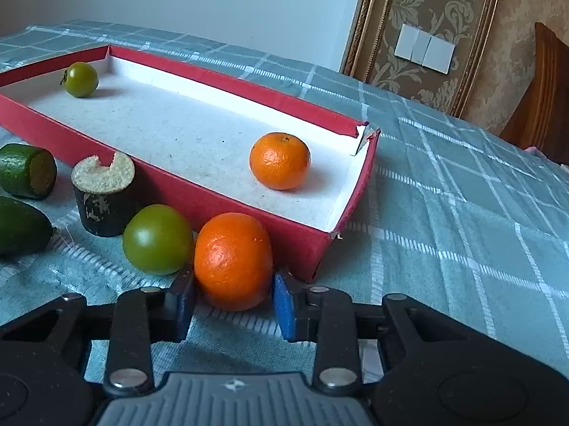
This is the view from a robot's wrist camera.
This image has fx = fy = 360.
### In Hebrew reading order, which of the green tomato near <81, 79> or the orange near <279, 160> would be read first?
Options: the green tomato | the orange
the orange

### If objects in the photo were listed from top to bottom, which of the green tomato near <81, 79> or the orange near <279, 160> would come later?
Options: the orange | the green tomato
the orange

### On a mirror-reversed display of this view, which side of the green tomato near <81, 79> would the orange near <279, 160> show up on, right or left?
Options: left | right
left

